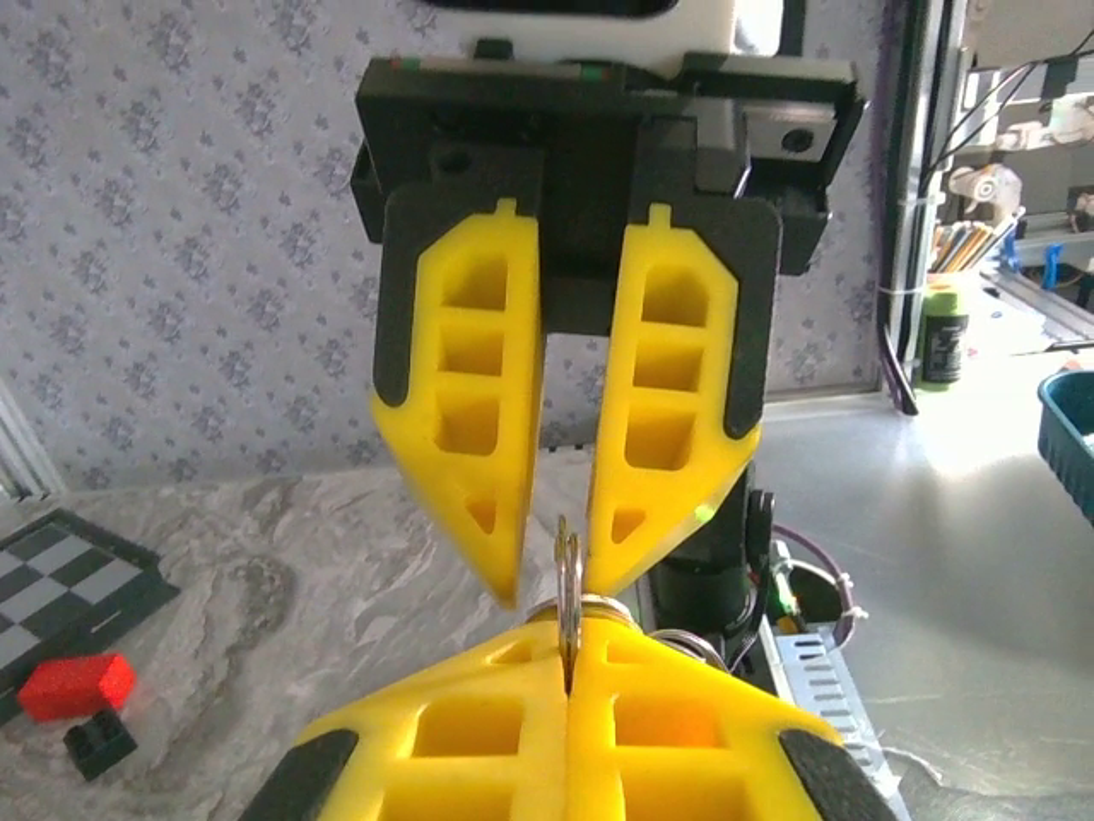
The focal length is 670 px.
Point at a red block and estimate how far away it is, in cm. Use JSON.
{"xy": [65, 688], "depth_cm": 46.6}
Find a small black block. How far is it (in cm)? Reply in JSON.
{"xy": [96, 743], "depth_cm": 43.5}
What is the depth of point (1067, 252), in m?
0.965
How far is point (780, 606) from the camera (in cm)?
49.1
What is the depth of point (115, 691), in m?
0.477
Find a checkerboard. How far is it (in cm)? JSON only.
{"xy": [81, 585], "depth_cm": 54.5}
